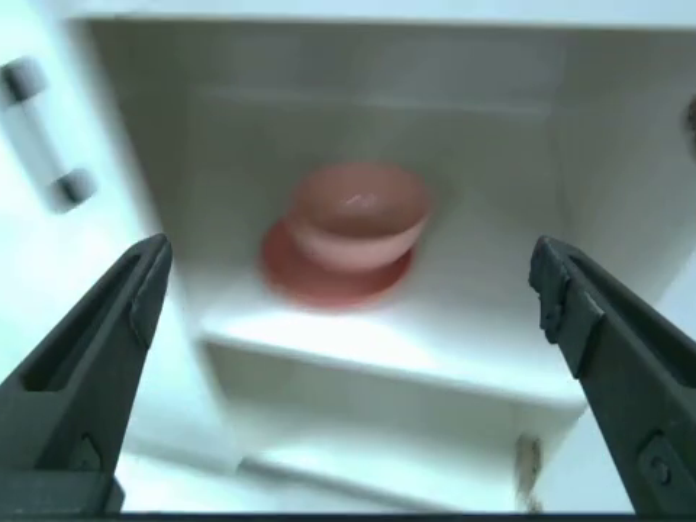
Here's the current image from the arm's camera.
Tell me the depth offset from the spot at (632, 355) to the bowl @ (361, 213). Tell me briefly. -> Estimated 42.9 centimeters.
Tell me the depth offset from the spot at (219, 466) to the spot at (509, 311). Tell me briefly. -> Estimated -28.5 centimeters.
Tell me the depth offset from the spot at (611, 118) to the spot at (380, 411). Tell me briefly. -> Estimated 21.9 centimeters.
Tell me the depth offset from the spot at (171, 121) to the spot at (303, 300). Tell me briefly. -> Estimated -24.6 centimeters.
